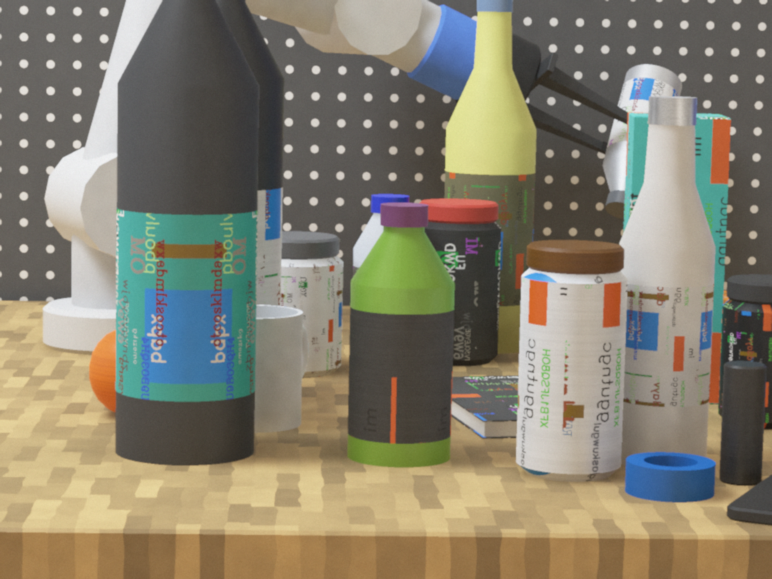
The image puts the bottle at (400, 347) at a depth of 1.30 meters.
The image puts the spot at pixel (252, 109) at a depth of 1.30 meters.
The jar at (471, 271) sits 1.68 meters from the camera.
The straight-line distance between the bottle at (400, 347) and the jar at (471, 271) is 0.39 meters.
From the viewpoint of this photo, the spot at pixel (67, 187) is 1.73 meters away.
